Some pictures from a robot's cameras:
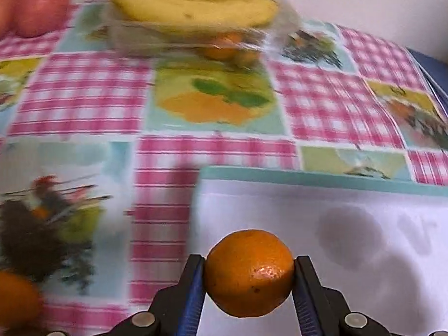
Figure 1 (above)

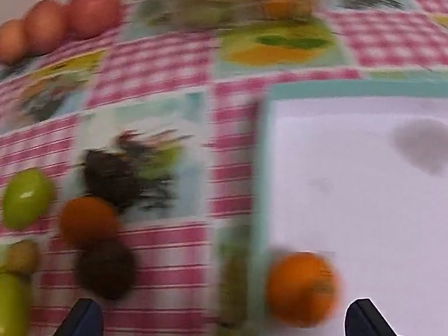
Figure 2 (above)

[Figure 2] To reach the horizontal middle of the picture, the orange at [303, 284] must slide left.
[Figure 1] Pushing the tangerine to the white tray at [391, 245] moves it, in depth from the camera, farther
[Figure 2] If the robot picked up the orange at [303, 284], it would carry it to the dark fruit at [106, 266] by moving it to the left in the frame.
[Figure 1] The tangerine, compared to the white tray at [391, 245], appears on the left side in the image.
